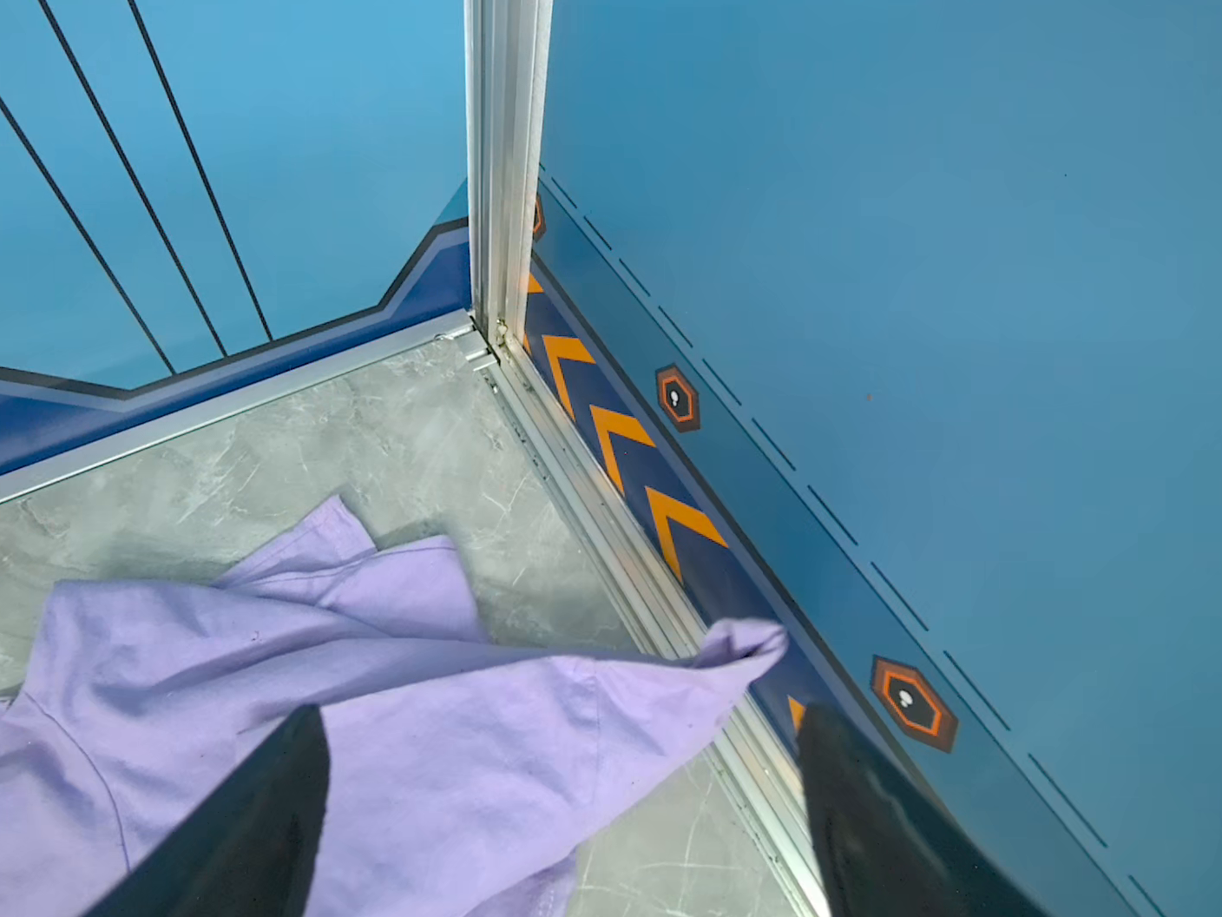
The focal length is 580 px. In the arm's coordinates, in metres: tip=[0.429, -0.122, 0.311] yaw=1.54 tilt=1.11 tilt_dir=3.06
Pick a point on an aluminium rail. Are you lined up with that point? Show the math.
Aluminium rail: pixel (584, 490)
Spot straight below the gripper: (509, 818)
Offset right in the image ~ 0.053 m
Offset up in the image ~ 0.213 m
Image right, in the arm's axes = (cos(yaw), sin(yaw)) = (cos(1.54), sin(1.54)) = (0.031, 1.000)
Image up, in the arm's axes = (-sin(yaw), cos(yaw)) = (-1.000, 0.031)
Move = offset right * image right + offset up * image up = 0.053 * (0.031, 1.000) + 0.213 * (-1.000, 0.031) = (-0.211, 0.060) m
Goal = tip + move = (0.429, -0.122) + (-0.211, 0.060) = (0.218, -0.062) m
Distance to move = sqrt((-0.211)**2 + 0.060**2) = 0.219 m
Lined up (within 0.02 m)? 0.219 >= 0.02, so no
